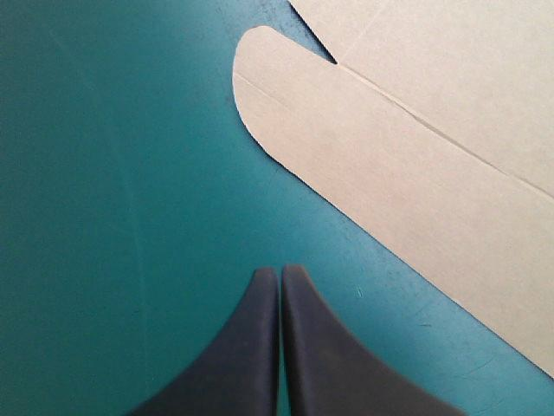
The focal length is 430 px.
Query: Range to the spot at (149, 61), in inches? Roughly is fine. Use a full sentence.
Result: The spot at (149, 61) lies at roughly 17 in from the camera.
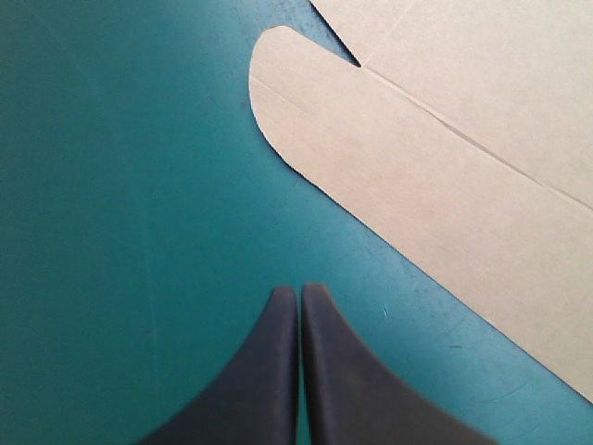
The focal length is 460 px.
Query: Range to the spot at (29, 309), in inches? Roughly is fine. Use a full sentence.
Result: The spot at (29, 309) lies at roughly 16 in from the camera.
